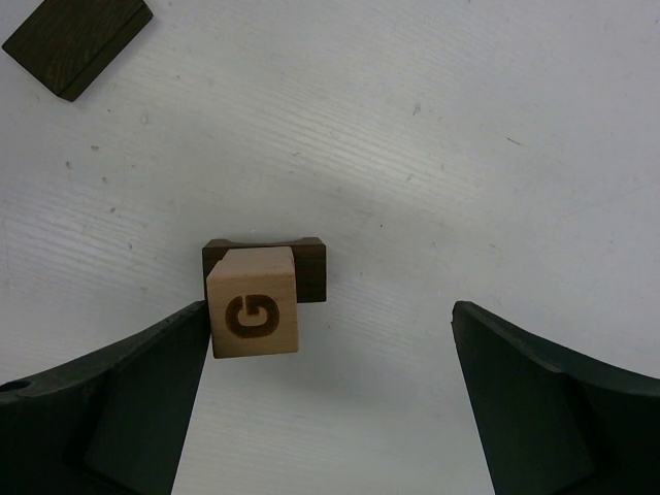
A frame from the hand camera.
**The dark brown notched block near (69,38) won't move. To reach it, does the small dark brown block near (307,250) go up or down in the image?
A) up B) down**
A)

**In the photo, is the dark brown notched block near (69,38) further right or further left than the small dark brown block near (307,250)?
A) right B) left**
B)

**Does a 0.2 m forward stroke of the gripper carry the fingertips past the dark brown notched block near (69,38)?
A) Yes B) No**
A)

